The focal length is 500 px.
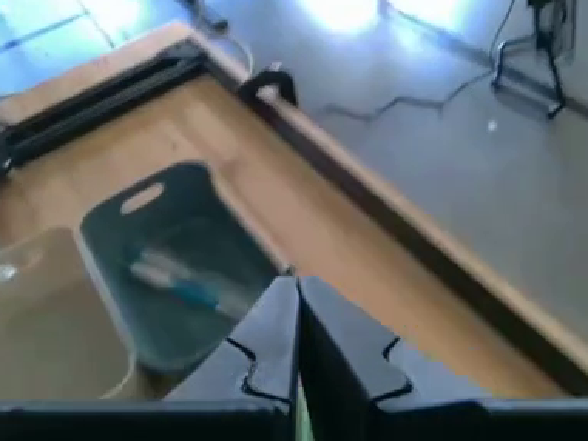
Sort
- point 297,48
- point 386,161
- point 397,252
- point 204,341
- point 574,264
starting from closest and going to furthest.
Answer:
1. point 204,341
2. point 397,252
3. point 574,264
4. point 386,161
5. point 297,48

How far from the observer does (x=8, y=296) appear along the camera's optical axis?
477mm

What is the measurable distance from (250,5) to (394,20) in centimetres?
75.2

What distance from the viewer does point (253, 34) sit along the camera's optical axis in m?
2.357

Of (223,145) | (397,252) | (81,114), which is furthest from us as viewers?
(81,114)

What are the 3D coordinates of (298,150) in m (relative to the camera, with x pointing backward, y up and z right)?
(-0.604, 0.085, 0.004)

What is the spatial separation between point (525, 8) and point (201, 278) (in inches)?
88.05

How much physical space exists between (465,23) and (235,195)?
6.572ft

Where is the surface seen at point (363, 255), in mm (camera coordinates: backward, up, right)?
(-507, -34, 68)

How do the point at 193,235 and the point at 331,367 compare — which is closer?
the point at 331,367

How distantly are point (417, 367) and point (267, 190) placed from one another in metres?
0.511

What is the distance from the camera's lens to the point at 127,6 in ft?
8.662

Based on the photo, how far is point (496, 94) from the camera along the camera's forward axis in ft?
6.218

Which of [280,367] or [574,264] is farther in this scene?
[574,264]

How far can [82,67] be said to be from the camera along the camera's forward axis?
76.4 cm

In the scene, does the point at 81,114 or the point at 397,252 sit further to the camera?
the point at 81,114

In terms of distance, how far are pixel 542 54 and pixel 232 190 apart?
4.948 feet

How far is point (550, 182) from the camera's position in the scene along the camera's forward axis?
5.319 ft

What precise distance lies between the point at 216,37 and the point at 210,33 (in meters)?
0.060

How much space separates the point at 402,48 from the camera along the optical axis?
2.147m

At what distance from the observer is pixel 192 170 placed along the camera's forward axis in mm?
504

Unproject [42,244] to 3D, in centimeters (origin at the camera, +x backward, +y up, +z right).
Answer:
(-46.8, -2.3, -24.5)

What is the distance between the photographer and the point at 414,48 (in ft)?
7.009
